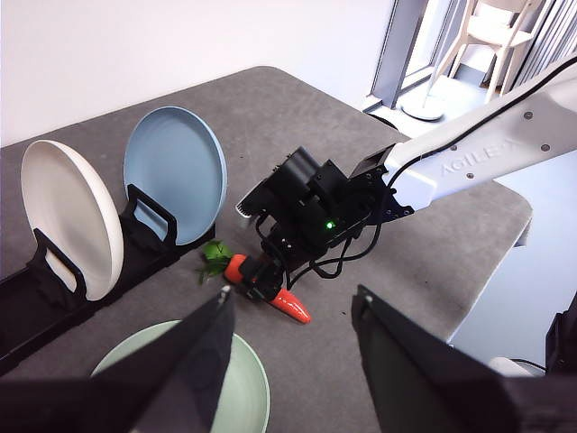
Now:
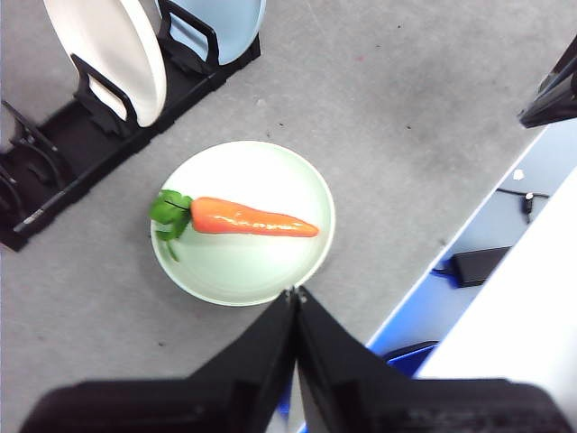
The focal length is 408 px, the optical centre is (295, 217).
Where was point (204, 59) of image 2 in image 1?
[162, 239]
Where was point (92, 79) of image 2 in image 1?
[49, 252]
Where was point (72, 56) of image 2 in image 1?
[35, 230]
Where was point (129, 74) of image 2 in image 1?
[87, 251]
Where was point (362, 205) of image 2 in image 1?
[299, 391]
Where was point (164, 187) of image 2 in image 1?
[98, 365]
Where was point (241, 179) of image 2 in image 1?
hidden
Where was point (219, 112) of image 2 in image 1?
[168, 288]
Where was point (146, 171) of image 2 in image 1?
[83, 346]
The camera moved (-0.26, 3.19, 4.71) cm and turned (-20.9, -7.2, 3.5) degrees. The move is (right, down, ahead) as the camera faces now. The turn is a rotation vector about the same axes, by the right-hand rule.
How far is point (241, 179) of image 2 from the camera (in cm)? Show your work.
Match in image 1: hidden, so can't triangulate
Estimated depth ≈ 49.4 cm
